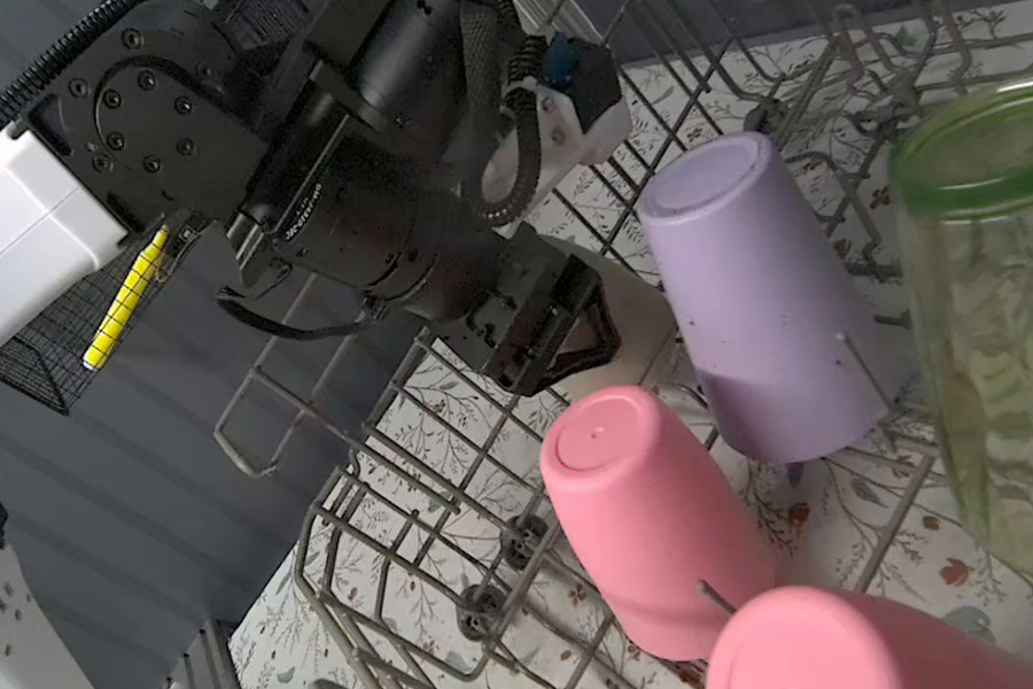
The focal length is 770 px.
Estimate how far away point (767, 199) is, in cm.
31.3
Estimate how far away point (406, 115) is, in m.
0.280
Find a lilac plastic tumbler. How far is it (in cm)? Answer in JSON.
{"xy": [776, 322], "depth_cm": 32.3}
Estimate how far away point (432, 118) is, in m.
0.283
